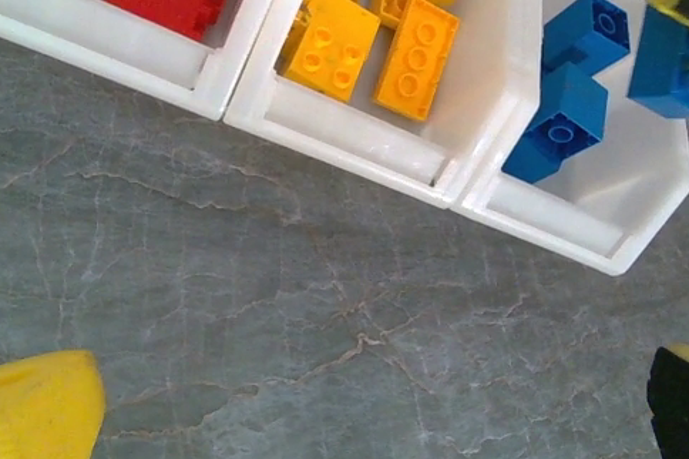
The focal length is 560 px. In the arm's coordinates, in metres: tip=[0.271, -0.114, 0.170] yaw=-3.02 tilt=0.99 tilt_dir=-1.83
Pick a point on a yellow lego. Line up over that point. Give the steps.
Yellow lego: at (423, 40)
Where the gripper would land: (178, 408)
Gap right in the picture ~ 0.103 m
Gap up in the picture ~ 0.194 m
Picture right, in the arm's axes = (cos(yaw), sin(yaw)) = (cos(-3.02), sin(-3.02)) = (-0.993, -0.121)
Picture up, in the arm's axes = (-sin(yaw), cos(yaw)) = (0.121, -0.993)
Move = gap right * picture right + gap up * picture up = 0.103 * (-0.993, -0.121) + 0.194 * (0.121, -0.993) = (-0.079, -0.205) m
Goal = tip + move = (0.271, -0.114) + (-0.079, -0.205) = (0.192, -0.319) m
Length of the move = sqrt((-0.079)**2 + (-0.205)**2) = 0.220 m
Already lined up (within 0.02 m)? 0.220 >= 0.02, so no
